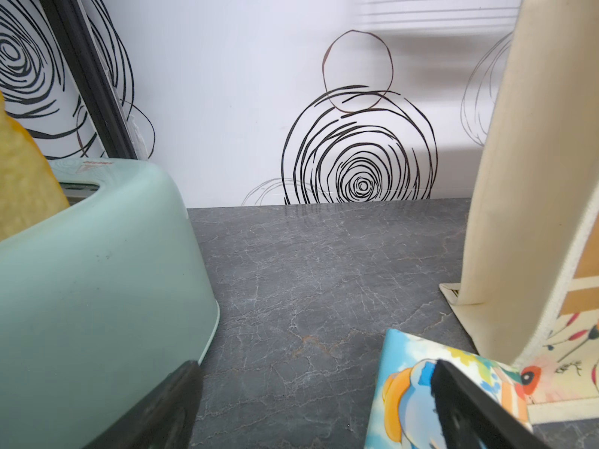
[request] What depth does the camera see the spot at column 65, row 286 at? Use inches. A rough figure will do. Digits only.
[reply] 5
[request] what depth is the spot at column 156, row 67 at
Use inches. A rough figure will do. Digits only.
[reply] 17
[request] Looking at this photo, what's the depth of the spot at column 596, row 60? Use inches. A rough figure will do. Digits only.
[reply] 5
[request] Please estimate how far the spot at column 156, row 67 lies from the spot at column 65, row 286. Use inches. A rough figure will do. Digits only.
[reply] 17
[request] How far off is the spot at column 535, row 55 from whoever took this picture? Use inches. A rough figure will do. Digits only.
[reply] 6
[request] What's the range from the camera to the spot at column 42, row 131? Use inches. A rough figure will do. Digits only.
[reply] 14
